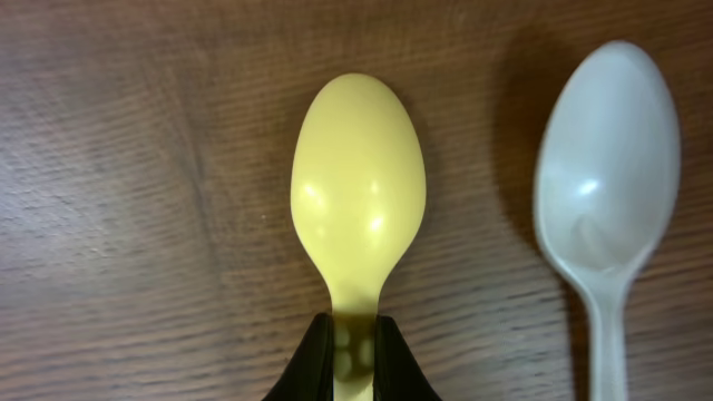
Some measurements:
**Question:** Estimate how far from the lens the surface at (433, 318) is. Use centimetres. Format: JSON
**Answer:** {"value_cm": 10.6}

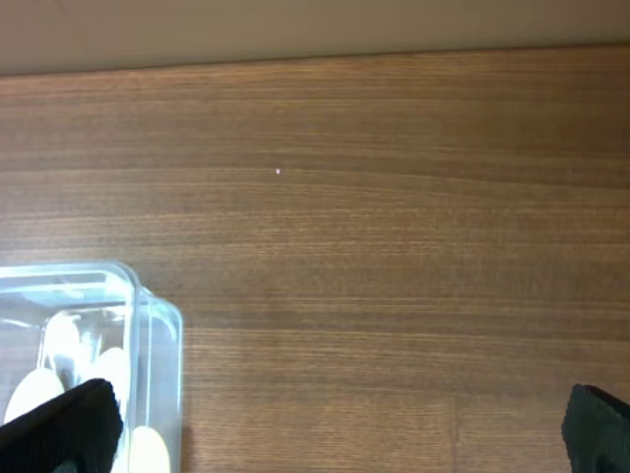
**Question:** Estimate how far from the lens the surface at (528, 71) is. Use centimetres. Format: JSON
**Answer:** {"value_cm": 38.5}

